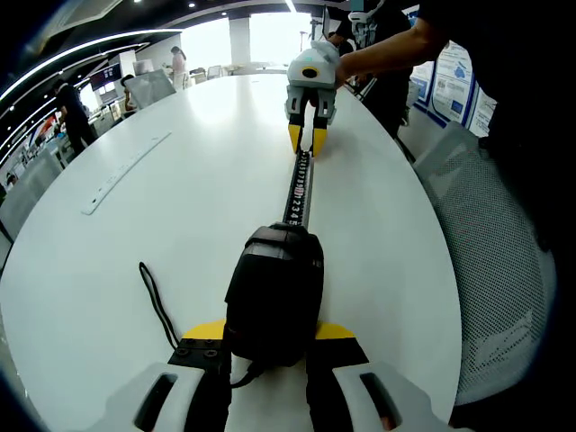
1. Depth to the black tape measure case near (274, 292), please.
0.078 m from the camera.
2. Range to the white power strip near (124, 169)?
Depth: 0.305 m.
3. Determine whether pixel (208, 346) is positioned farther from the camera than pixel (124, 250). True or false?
false
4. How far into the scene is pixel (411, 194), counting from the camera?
Pixel (411, 194) sits about 0.256 m away.
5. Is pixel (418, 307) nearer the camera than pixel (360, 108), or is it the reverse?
pixel (418, 307)
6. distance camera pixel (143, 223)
Its depth is about 0.212 m.
